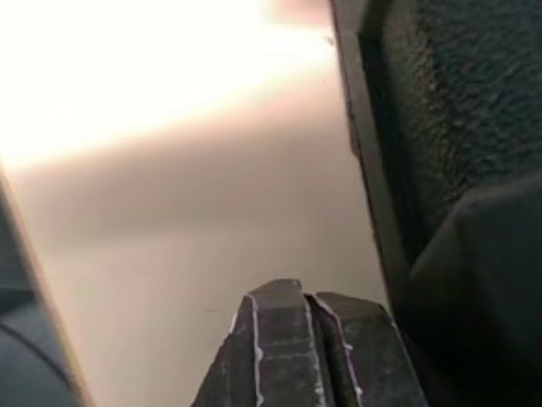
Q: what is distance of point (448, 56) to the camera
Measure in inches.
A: 3.1 inches or so.
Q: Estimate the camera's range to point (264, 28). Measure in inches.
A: Somewhere near 5.8 inches.
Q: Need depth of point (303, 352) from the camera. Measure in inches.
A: Depth: 2.8 inches.
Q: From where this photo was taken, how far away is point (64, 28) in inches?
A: Its depth is about 5.9 inches.
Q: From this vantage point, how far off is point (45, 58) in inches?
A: About 5.7 inches from the camera.
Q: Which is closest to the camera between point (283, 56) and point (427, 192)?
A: Point (427, 192) is closer.
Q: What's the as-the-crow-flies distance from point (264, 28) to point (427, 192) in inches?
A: Somewhere around 2.9 inches.
